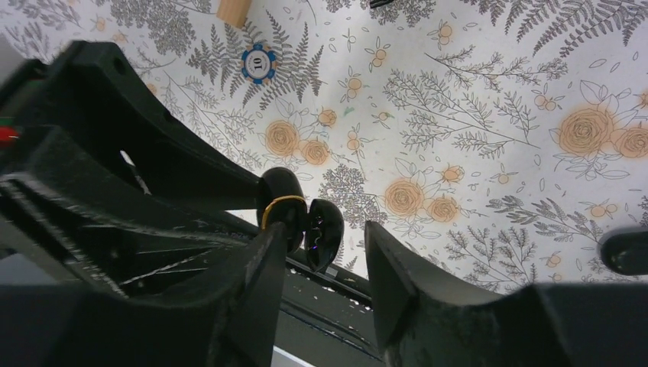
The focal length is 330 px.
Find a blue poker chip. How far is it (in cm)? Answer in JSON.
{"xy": [260, 57], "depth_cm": 34.4}
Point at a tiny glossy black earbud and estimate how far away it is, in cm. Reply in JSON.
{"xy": [325, 231], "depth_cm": 16.5}
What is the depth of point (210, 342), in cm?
6.1
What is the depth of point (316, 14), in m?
0.322
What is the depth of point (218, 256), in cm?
16.9
